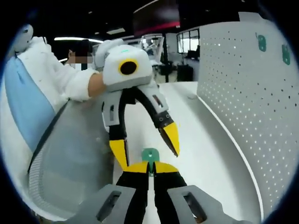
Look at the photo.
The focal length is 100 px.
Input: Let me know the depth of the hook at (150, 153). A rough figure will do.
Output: 5 in
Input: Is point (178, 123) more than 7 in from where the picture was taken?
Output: yes
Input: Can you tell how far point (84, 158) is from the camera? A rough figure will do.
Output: 7 in
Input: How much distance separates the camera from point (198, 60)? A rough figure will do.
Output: 79 in
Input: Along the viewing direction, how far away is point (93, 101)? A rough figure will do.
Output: 12 in
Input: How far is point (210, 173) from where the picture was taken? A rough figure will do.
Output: 7 in
